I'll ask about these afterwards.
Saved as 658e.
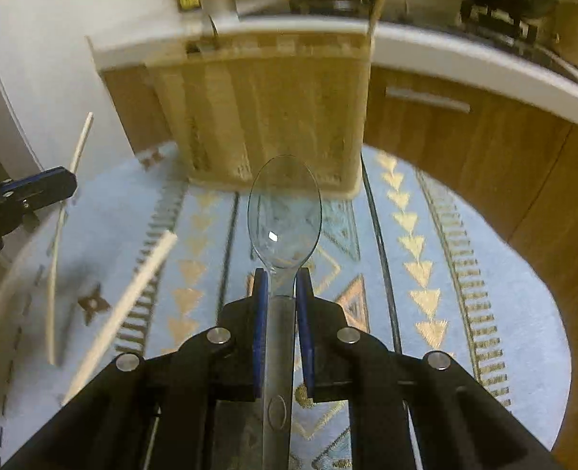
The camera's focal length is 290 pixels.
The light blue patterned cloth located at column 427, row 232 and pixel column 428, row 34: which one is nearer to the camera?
the light blue patterned cloth located at column 427, row 232
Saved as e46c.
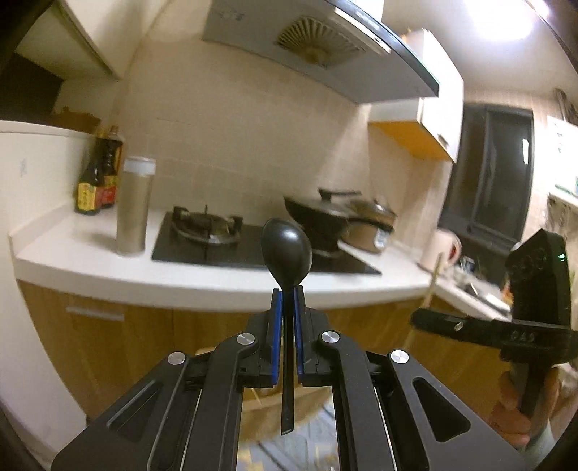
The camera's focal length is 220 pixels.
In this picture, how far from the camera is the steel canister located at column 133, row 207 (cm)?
36.0 cm
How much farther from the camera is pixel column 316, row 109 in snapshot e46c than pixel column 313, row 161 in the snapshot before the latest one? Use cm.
69.8 cm
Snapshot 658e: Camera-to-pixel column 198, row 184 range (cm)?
30.6 cm
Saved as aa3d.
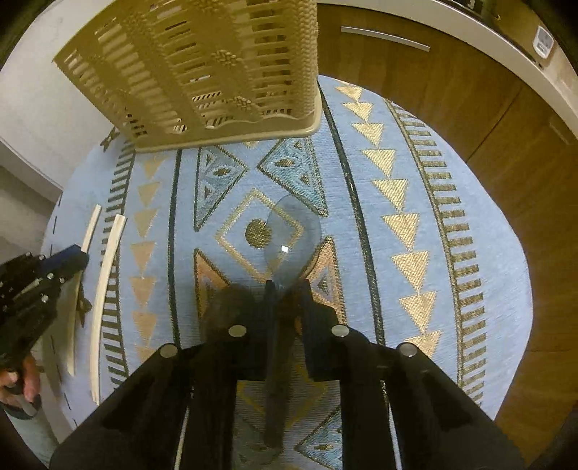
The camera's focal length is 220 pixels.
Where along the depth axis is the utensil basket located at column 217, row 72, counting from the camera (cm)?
10.2 cm
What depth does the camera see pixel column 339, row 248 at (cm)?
13.5 cm
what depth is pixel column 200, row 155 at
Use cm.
16.7 cm
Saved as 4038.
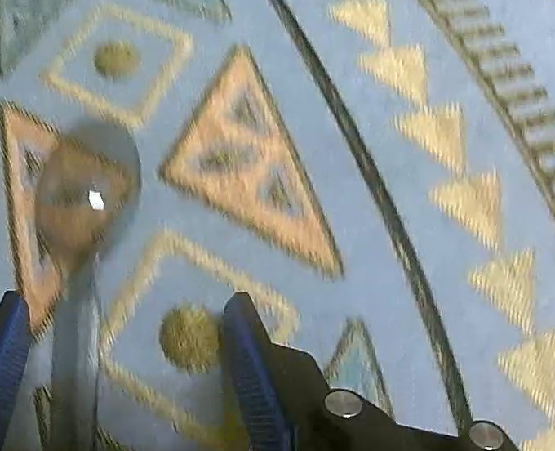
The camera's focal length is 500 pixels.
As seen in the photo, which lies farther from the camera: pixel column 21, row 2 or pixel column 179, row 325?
pixel column 21, row 2
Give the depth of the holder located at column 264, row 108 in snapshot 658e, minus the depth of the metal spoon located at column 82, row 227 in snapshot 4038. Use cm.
7.2 cm
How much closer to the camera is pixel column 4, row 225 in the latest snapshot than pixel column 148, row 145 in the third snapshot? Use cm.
2.9 cm
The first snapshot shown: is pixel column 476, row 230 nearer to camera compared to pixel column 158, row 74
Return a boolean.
false
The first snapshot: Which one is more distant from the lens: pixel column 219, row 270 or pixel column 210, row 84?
pixel column 219, row 270
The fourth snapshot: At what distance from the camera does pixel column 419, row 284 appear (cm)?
14.3 cm
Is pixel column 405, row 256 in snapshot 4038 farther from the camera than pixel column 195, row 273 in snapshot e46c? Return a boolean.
false
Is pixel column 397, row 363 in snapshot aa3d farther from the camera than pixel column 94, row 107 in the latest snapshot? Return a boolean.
false
